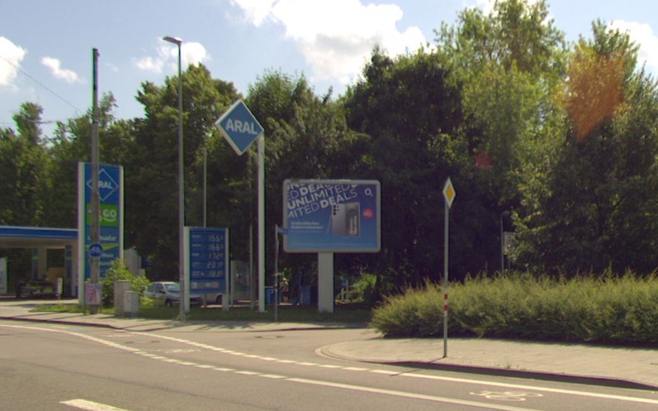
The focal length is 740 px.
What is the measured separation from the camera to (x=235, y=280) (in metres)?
36.8

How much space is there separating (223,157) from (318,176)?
14.8 feet

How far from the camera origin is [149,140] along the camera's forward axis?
53.1 metres

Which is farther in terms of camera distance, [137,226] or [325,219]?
[137,226]

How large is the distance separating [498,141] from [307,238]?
10030 millimetres

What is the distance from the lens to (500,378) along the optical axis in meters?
11.2

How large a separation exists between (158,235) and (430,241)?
21430 millimetres

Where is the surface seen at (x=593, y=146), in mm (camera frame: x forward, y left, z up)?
(19950, -7389, 1651)

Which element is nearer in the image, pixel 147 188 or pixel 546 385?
pixel 546 385

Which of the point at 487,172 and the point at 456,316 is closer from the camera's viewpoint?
the point at 456,316

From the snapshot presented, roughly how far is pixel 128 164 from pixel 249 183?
17.7 m

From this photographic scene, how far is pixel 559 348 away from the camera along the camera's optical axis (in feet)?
46.7

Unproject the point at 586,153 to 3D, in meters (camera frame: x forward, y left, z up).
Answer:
(20.15, -7.24, 1.46)

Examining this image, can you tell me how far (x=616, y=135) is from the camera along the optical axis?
19.5 meters

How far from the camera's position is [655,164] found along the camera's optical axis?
67.3ft

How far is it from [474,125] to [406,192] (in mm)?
5119

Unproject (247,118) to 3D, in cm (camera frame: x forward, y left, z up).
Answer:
(2985, 305, 324)

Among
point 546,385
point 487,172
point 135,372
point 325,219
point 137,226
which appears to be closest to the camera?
point 546,385

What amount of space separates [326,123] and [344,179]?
2.39m

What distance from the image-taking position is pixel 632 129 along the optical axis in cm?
1964

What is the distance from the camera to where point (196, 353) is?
1685 centimetres

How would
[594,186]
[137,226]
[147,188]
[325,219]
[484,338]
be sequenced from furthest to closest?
[137,226] > [147,188] > [325,219] > [594,186] > [484,338]

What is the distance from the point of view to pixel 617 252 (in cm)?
2053
